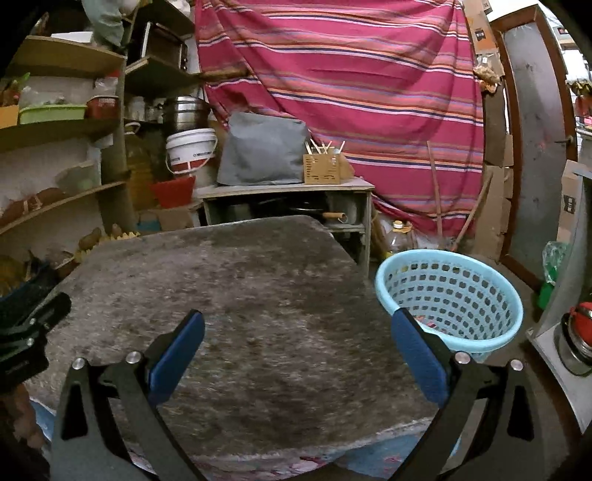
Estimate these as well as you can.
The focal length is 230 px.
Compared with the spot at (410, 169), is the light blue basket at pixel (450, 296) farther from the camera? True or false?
False.

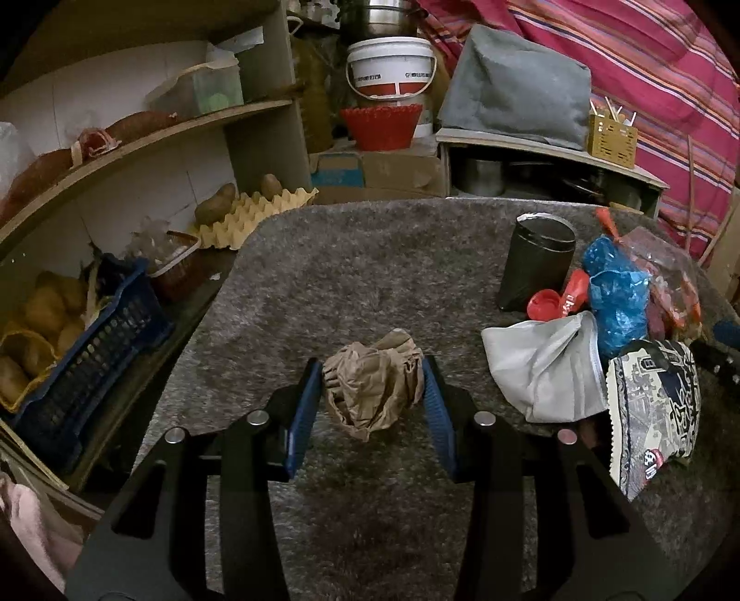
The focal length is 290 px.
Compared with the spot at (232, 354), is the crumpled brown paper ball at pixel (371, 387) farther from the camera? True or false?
False.

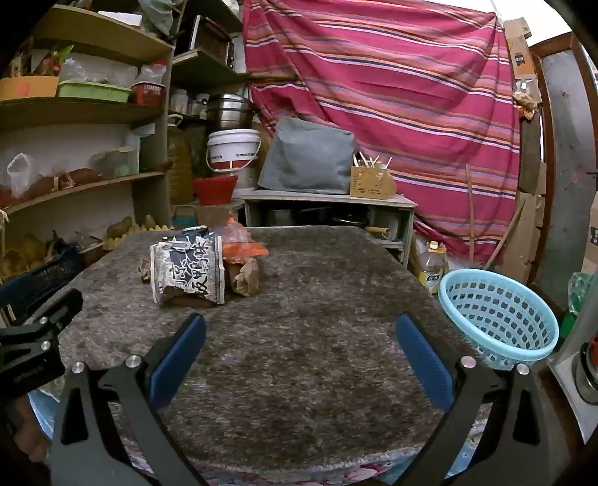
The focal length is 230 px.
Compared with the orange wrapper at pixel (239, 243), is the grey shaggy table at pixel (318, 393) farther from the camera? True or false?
False.

